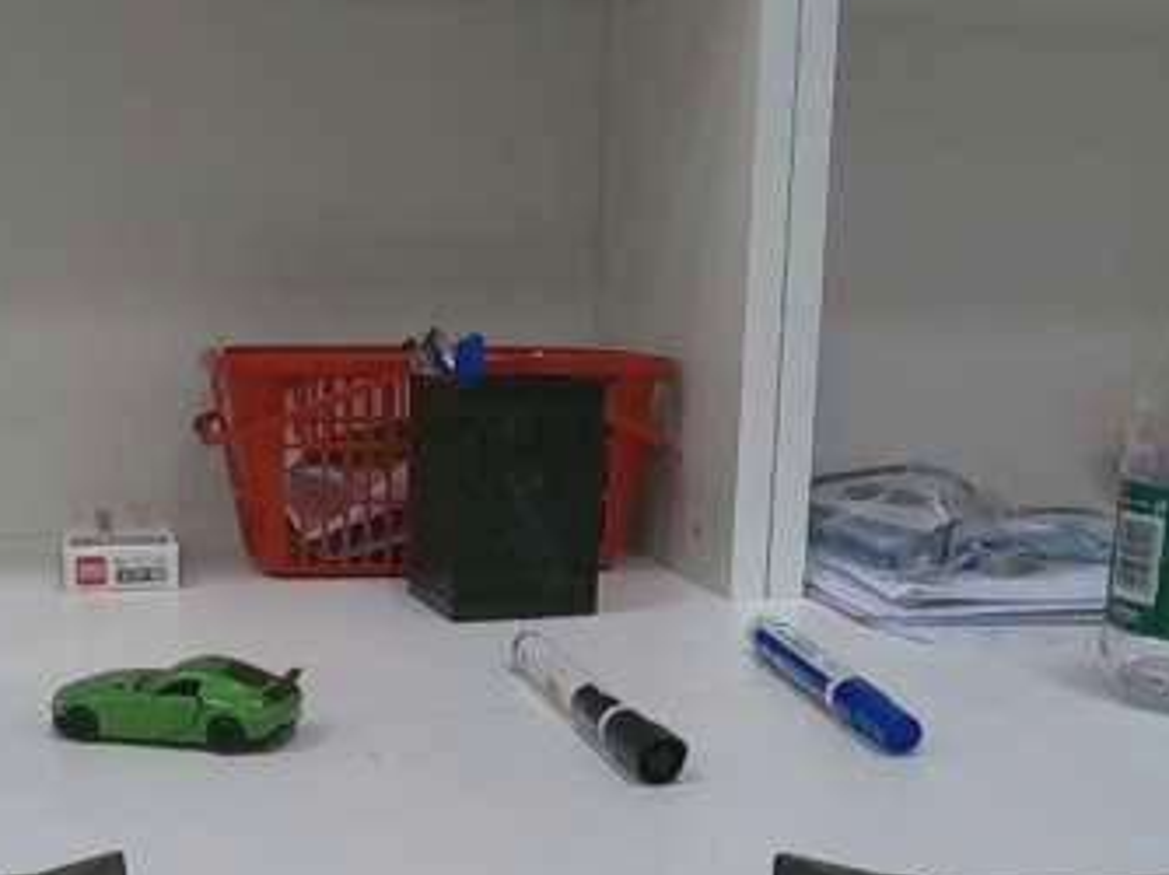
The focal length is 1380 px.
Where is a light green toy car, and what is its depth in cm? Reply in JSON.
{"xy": [176, 712], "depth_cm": 43.7}
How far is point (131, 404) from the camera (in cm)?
85.2
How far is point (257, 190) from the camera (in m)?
0.839
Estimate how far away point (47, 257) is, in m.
0.828
